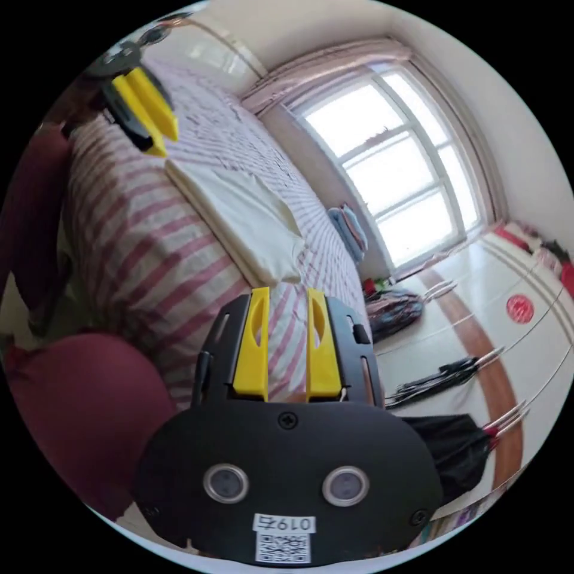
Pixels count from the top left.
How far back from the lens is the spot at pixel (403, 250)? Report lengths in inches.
91.9
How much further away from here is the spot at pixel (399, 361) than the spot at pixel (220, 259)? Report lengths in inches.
41.6
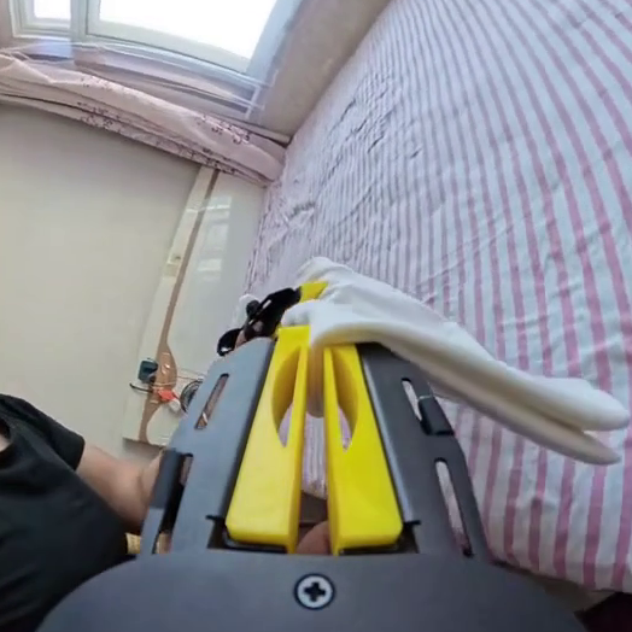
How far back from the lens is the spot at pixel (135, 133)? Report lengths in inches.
66.7
